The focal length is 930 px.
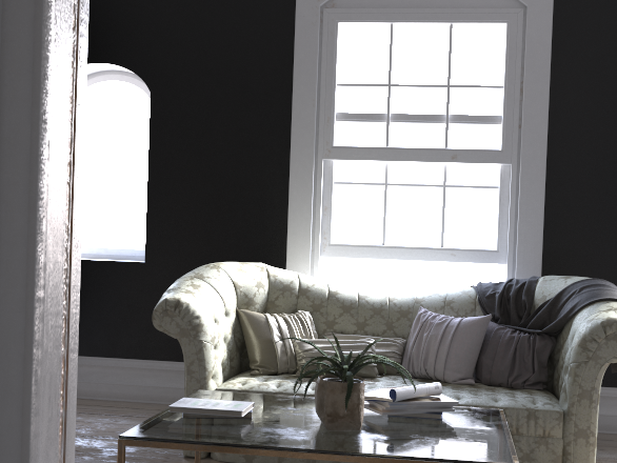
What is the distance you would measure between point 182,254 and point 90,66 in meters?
1.67

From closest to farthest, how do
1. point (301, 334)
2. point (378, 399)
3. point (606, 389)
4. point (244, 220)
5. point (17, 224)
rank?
1. point (17, 224)
2. point (378, 399)
3. point (301, 334)
4. point (606, 389)
5. point (244, 220)

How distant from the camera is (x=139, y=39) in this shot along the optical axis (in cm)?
724

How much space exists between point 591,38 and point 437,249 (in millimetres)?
1864

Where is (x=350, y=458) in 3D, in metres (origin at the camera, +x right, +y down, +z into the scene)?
(0.15, 0.80, 3.27)

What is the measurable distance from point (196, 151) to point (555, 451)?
353cm

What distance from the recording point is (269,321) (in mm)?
5975

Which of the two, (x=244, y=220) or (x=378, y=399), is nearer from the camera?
(x=378, y=399)

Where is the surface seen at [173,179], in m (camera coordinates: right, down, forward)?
(-1.04, -0.40, 7.18)

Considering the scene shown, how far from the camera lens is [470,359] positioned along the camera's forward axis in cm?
574

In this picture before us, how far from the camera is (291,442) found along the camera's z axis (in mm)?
3398

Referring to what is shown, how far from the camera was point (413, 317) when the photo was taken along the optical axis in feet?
20.4

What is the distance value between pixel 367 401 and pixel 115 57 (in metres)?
4.22

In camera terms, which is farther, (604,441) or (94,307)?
(94,307)

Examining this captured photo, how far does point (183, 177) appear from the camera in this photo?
23.5 feet

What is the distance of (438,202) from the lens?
684 centimetres

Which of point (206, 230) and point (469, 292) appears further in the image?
point (206, 230)

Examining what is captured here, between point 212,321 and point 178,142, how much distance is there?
206 centimetres

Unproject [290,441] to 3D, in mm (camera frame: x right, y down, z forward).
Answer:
(-68, 774, 3417)

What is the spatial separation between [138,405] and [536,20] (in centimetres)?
405

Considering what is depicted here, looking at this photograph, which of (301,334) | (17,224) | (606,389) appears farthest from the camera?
(606,389)

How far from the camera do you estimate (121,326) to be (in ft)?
23.7

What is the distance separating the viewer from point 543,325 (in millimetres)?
5789
